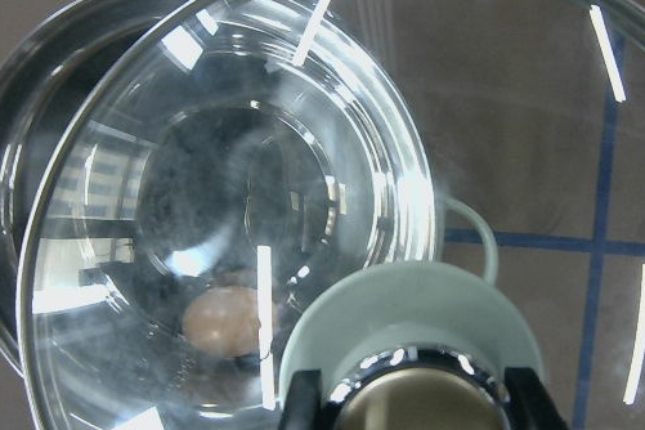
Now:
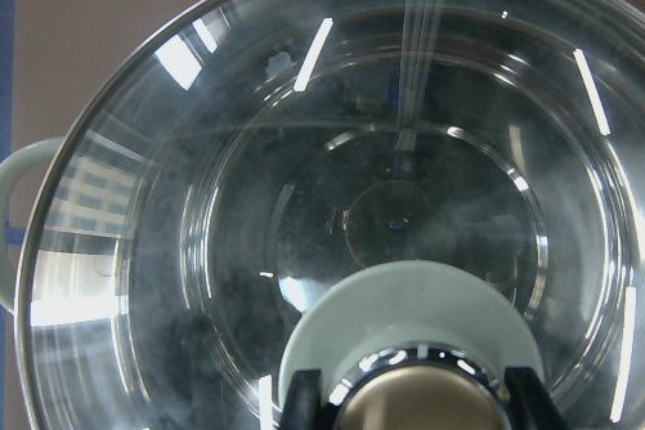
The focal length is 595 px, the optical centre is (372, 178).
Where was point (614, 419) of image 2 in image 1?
hidden
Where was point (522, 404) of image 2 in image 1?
on the gripper
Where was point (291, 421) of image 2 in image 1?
on the gripper
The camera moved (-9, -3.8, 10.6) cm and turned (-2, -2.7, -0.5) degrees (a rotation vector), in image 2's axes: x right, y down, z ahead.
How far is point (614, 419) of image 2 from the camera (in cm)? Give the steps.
Same point in image 1: hidden, so can't triangulate
Depth ≈ 23.7 cm
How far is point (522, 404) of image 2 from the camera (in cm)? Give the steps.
Same point in image 1: it moves with the camera, so can't triangulate
Depth ≈ 13.6 cm
